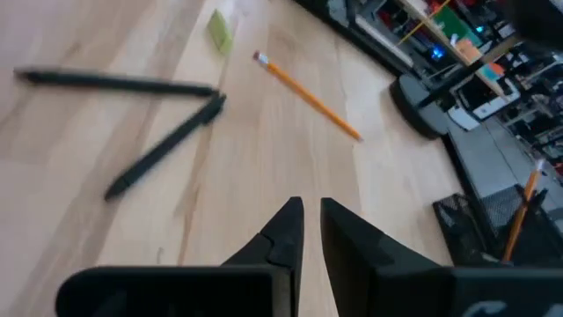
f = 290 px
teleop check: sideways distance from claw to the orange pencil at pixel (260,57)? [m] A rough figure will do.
left 0.04m
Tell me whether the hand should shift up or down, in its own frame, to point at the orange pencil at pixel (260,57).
up
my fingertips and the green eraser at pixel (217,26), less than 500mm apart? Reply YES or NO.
YES
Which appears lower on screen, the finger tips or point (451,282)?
point (451,282)
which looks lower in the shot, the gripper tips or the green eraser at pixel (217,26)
the gripper tips
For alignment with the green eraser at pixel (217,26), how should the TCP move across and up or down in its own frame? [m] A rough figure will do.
left 0.08m; up 0.08m
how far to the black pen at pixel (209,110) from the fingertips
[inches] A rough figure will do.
7in
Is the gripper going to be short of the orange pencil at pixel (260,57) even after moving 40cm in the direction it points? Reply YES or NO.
NO
